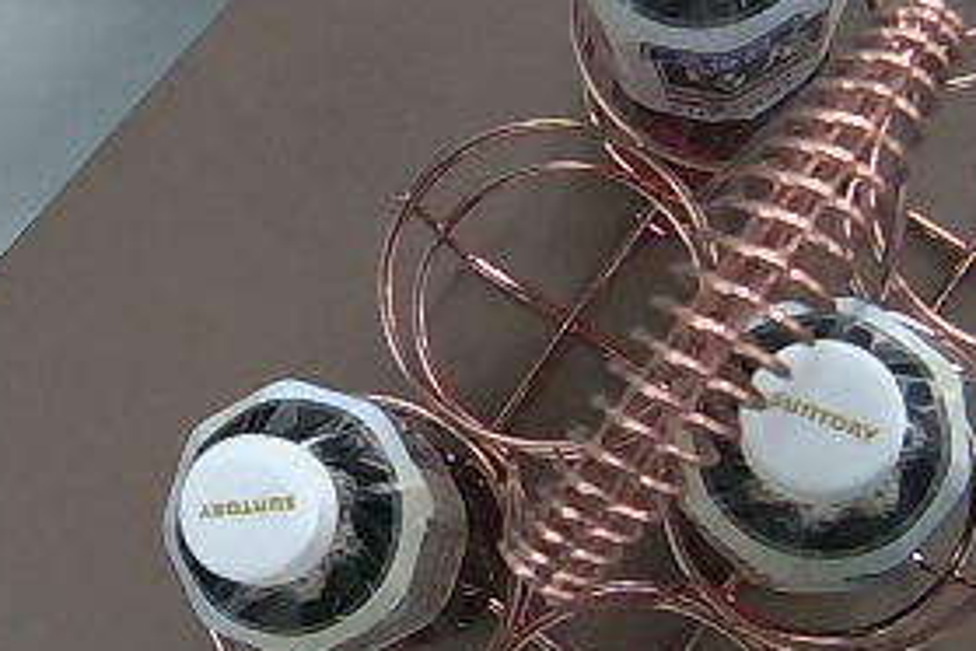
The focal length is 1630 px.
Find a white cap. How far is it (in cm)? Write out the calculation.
Location: (257, 512)
Edges: (176, 511), (337, 511)
Apparent size = 337 - 176 = 161 px
Physical size ≈ 3.2 cm
Depth = focal length · physical size / apparent size = 1630 · 3.2 / 161 = 32.4 cm
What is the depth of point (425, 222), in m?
0.54
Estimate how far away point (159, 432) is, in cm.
55.5
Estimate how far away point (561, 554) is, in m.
0.31
